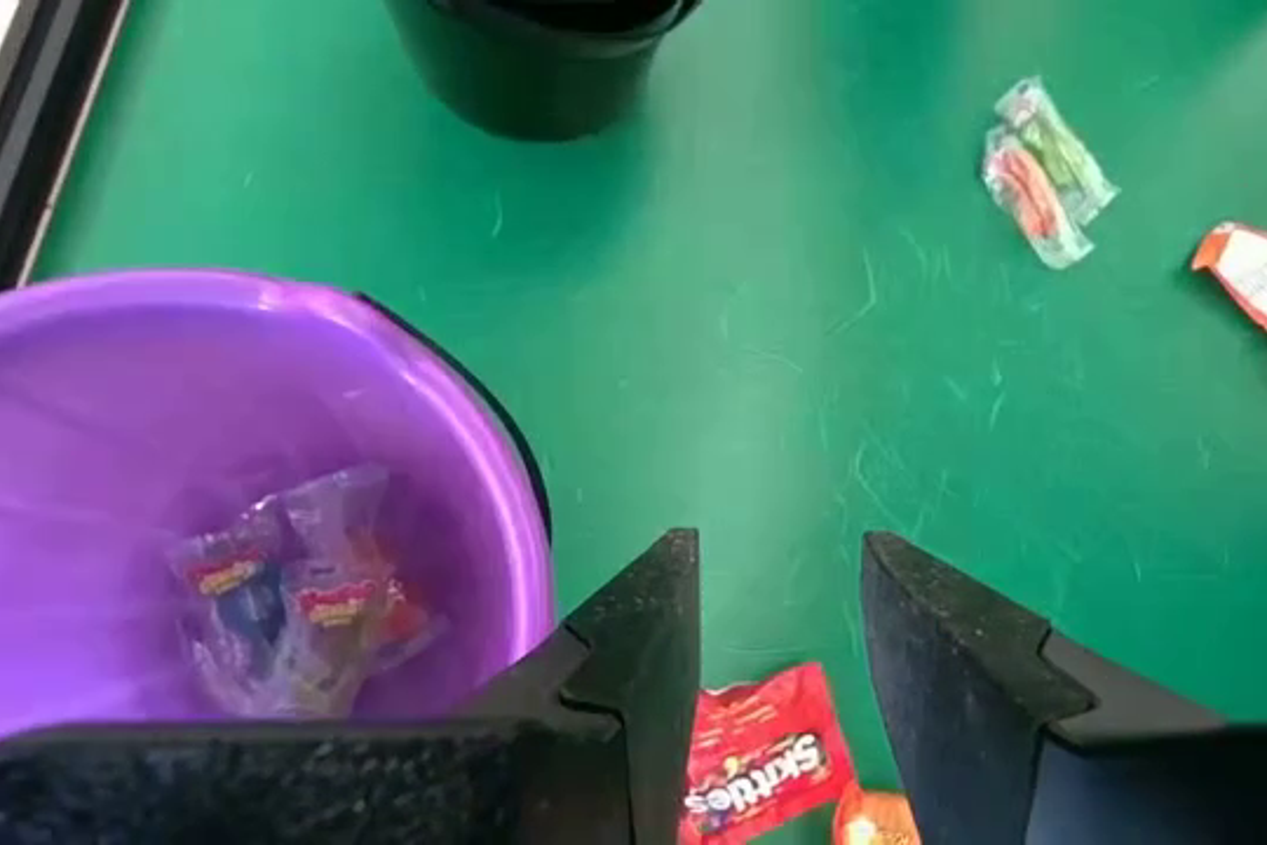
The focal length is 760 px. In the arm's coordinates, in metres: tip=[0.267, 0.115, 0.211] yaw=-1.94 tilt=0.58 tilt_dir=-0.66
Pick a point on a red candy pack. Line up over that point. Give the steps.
Red candy pack: at (768, 754)
Spot straight below the gripper: (648, 581)
Offset right in the picture: about 0.048 m
Offset up in the picture: about -0.069 m
Picture right, in the arm's axes = (cos(yaw), sin(yaw)) = (cos(-1.94), sin(-1.94)) = (-0.361, -0.933)
Picture up, in the arm's axes = (-sin(yaw), cos(yaw)) = (0.933, -0.361)
Move = offset right * picture right + offset up * picture up = 0.048 * (-0.361, -0.933) + (-0.069) * (0.933, -0.361) = (-0.082, -0.020) m
Target = tip + move = (0.267, 0.115) + (-0.082, -0.020) = (0.185, 0.095) m
Length of the move = sqrt((-0.082)^2 + (-0.020)^2) = 0.084 m
Already lined up (within 0.02 m)? 0.084 >= 0.02, so no
